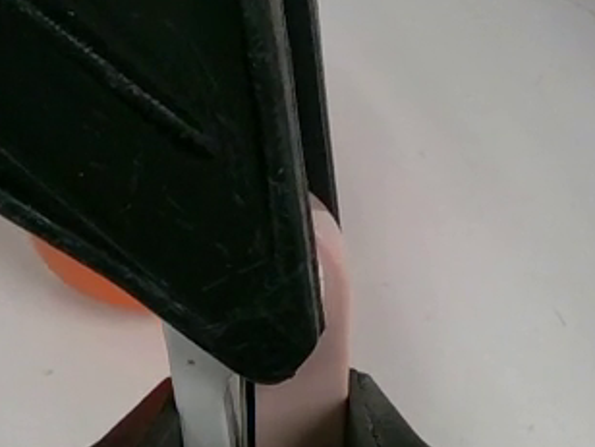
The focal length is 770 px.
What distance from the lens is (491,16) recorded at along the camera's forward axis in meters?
0.647

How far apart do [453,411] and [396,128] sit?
8.49 inches

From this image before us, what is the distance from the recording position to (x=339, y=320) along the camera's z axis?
12.8cm

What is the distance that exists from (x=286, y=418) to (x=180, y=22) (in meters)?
0.058

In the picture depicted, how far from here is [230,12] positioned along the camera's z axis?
96 millimetres

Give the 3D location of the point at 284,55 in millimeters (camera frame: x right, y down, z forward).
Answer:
(-2, -22, 103)

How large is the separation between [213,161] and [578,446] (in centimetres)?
39.5

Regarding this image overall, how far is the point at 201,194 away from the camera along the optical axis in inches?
4.04

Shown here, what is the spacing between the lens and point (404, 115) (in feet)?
1.853

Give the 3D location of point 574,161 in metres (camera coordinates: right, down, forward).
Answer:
(0.203, -0.045, 0.563)

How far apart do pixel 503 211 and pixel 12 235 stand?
0.318 m

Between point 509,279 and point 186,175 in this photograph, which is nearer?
point 186,175

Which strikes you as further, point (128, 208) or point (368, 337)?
point (368, 337)

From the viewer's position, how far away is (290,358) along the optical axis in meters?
0.110

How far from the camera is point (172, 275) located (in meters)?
0.106

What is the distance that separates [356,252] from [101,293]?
164 mm

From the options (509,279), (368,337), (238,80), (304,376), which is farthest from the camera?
(509,279)

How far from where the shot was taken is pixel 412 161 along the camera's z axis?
0.539 m

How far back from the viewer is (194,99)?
99mm

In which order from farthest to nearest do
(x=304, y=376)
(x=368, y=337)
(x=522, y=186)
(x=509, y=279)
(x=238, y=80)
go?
(x=522, y=186), (x=509, y=279), (x=368, y=337), (x=304, y=376), (x=238, y=80)

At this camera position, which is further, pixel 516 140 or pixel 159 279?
pixel 516 140

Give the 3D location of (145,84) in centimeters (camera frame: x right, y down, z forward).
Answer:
(-1.9, -1.7, 9.8)
